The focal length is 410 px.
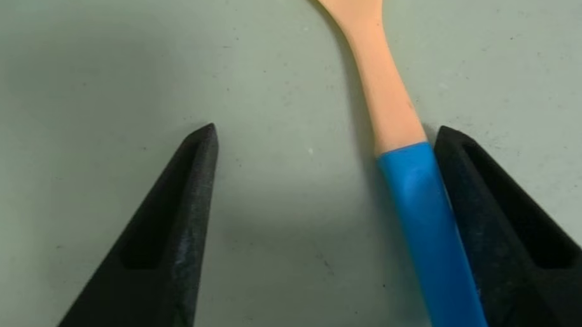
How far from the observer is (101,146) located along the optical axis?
0.120m

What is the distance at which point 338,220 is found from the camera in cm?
12.1

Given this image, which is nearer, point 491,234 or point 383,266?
point 491,234

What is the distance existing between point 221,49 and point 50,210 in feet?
0.226

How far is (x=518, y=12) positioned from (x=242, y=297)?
0.119 meters

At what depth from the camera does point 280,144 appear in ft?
0.398

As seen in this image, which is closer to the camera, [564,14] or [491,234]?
[491,234]

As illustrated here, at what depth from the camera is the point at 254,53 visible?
0.121 m

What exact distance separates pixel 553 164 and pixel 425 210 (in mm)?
49

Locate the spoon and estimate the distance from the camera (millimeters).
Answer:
(388, 112), 112 millimeters

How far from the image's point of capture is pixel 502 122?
0.123m

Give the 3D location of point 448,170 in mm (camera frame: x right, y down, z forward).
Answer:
(41, 2, 106)

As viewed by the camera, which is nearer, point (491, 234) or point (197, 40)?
point (491, 234)

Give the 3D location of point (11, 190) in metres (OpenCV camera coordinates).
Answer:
(-0.082, 0.008, 0.119)

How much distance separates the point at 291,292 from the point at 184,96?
0.066 meters

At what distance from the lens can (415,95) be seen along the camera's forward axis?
0.122 m

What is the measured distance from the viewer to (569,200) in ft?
0.402

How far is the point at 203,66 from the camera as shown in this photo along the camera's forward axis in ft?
0.397
